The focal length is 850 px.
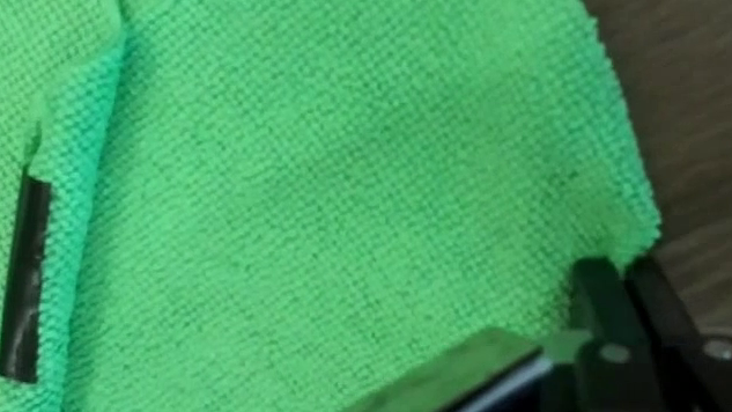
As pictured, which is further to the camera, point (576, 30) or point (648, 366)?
point (576, 30)

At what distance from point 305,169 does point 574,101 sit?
6.0 cm

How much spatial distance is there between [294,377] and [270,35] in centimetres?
7.9

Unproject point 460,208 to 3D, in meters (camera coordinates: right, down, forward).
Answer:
(0.021, 0.001, 0.182)

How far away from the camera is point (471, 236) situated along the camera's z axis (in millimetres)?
183

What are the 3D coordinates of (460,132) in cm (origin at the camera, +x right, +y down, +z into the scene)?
(2.0, -1.5, 17.8)

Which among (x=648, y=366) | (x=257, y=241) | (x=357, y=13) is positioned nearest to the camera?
(x=648, y=366)

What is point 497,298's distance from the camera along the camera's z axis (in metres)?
0.183

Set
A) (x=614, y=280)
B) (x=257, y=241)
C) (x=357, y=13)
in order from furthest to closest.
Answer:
(x=257, y=241) > (x=357, y=13) > (x=614, y=280)

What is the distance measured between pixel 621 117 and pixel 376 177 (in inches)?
2.12

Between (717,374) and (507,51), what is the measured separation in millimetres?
80

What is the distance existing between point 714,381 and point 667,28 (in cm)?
7.8

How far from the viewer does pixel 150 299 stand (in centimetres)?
20.9

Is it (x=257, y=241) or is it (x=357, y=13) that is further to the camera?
(x=257, y=241)

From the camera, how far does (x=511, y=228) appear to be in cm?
17.9

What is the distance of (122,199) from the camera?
204mm

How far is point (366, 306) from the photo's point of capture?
0.194 meters

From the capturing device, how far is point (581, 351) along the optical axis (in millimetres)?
132

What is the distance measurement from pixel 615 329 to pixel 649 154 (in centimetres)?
5.1

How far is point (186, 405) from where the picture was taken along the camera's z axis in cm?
21.4

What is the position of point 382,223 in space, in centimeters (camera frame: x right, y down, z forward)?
(0.4, 0.4, 18.8)

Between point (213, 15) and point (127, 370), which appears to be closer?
point (213, 15)

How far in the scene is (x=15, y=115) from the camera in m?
0.203
